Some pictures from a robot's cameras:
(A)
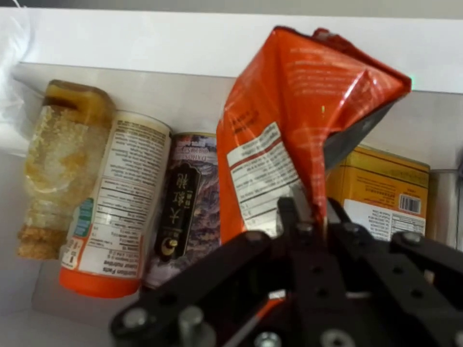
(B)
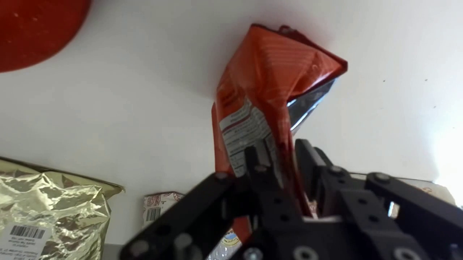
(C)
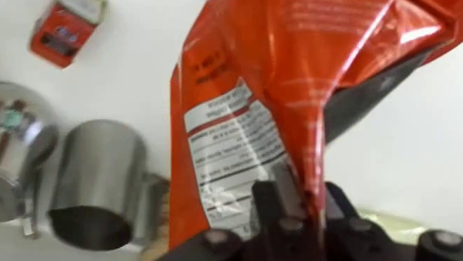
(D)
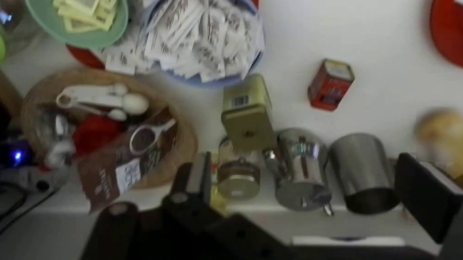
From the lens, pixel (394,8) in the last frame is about forty-seven centimetres away.
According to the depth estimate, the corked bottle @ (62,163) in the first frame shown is twenty-five centimetres from the camera.
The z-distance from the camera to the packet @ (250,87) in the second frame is fifteen centimetres.
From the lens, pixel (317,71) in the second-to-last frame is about fourteen centimetres away.
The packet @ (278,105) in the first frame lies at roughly sixteen centimetres from the camera.
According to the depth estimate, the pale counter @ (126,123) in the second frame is twenty-eight centimetres from the camera.
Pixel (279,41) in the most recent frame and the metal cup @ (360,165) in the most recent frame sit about twenty-seven centimetres from each other.
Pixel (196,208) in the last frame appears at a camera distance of eleven centimetres.
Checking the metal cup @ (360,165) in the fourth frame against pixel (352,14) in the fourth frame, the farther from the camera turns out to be the metal cup @ (360,165) in the fourth frame.
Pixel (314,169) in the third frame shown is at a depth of fourteen centimetres.
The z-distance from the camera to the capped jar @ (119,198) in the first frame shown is twenty-eight centimetres.
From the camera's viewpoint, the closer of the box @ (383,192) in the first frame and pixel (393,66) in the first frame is pixel (393,66) in the first frame.
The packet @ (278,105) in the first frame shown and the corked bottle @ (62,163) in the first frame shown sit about sixteen centimetres from each other.
